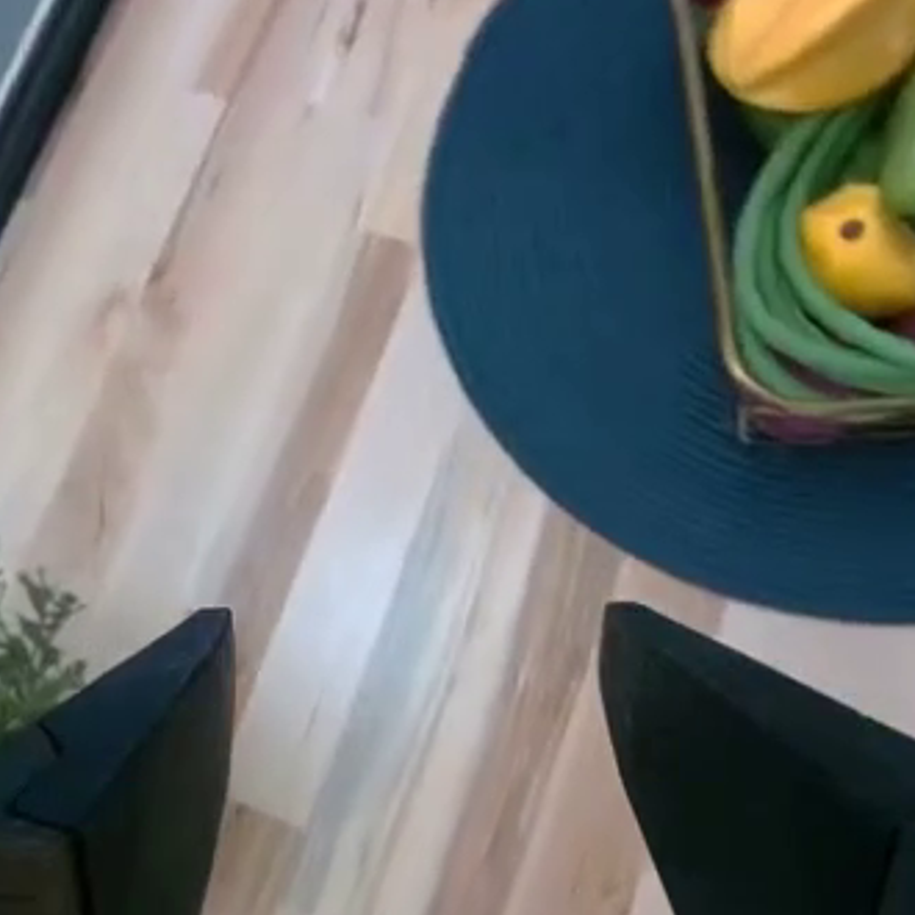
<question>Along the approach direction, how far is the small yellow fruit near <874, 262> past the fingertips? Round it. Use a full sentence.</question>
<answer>The approach-axis offset between the TCP and the small yellow fruit near <874, 262> is 22 cm.</answer>
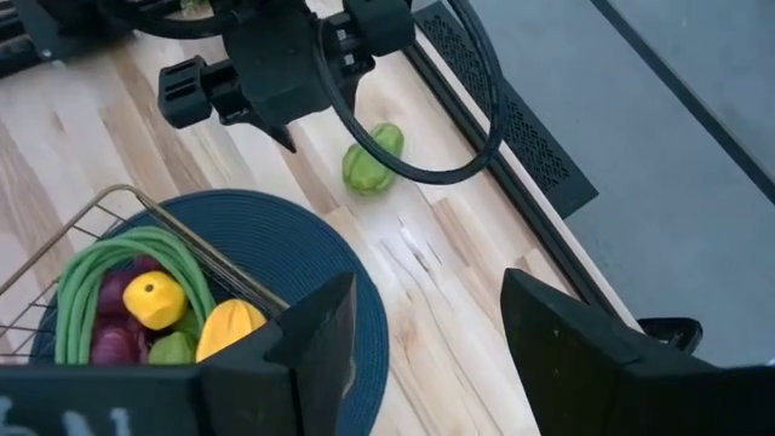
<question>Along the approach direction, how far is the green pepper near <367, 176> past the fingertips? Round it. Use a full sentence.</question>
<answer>The approach-axis offset between the TCP and the green pepper near <367, 176> is 35 cm.</answer>
